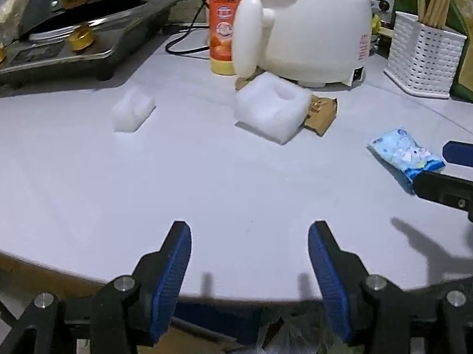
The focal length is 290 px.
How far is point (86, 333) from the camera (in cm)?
6.3
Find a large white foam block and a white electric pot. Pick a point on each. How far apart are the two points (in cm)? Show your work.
Large white foam block: at (271, 105), depth ≈ 27.4 cm
White electric pot: at (302, 26), depth ≈ 31.2 cm
Difference in the image plane ≈ 11.4 cm
Depth difference = 31.2 − 27.4 = 3.8 cm
Distance = √(difference in the image plane² + depth difference²) = √(11.4² + 3.8²) = 12.0 cm
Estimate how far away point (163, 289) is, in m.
0.08
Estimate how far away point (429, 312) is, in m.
0.06
